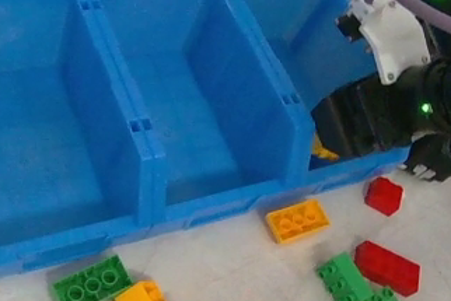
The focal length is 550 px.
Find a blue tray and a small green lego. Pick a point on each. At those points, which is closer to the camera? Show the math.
Blue tray: pixel (114, 111), depth ~ 46.8 cm
Small green lego: pixel (348, 286), depth ~ 52.2 cm
Comparison: 46.8 < 52.2
Answer: blue tray
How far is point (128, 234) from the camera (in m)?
0.464
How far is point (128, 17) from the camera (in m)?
0.571
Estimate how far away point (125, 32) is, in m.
0.591
